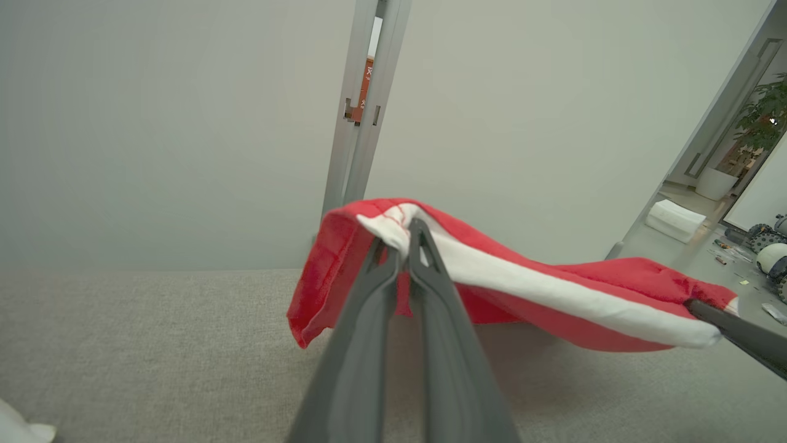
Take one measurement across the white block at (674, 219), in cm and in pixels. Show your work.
Actual span ≈ 23.4 cm
Opposite edges: (667, 235), (681, 206)
Apparent span = sqrt((681 - 667)^2 + (235 - 206)^2) = 32 px
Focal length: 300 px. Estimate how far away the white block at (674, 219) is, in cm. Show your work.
Depth = focal length * actual span / apparent span = 300 * 23.4 / 32 = 219.4 cm
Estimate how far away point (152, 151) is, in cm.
43.5
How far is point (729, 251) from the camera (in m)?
2.207
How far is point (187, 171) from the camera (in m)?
0.464
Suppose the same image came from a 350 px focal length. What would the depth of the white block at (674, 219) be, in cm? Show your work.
Depth = focal length * actual span / apparent span = 350 * 23.4 / 32 = 255.9 cm
